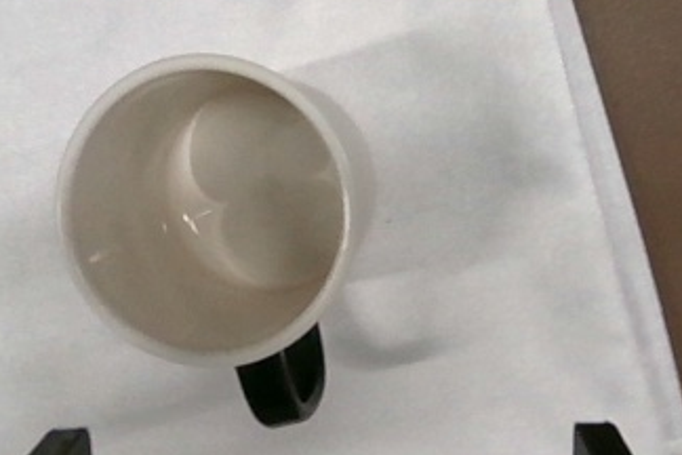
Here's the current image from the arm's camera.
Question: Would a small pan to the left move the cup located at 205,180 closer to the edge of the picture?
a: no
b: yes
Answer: a

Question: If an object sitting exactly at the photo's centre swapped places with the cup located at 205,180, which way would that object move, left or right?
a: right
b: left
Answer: b

